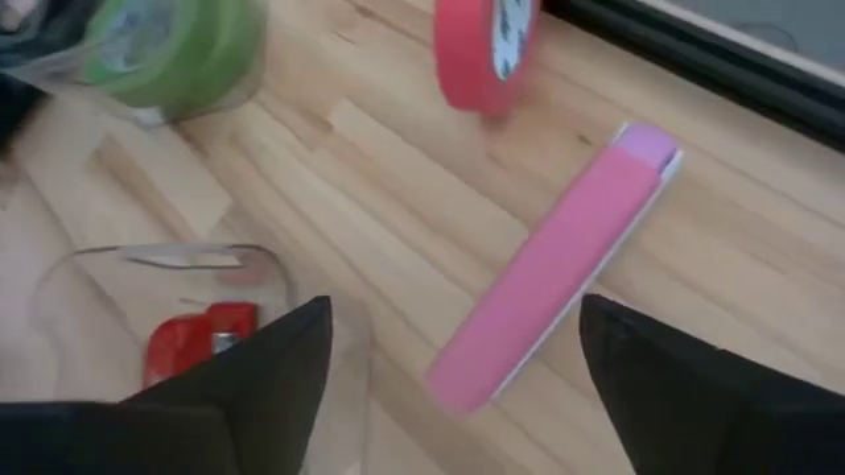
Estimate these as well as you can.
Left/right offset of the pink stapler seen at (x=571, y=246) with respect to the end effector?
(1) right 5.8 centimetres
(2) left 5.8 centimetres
(1) right 5.8 centimetres
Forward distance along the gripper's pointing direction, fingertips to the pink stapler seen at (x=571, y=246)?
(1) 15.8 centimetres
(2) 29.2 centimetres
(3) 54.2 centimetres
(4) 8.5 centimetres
(4) 8.5 centimetres
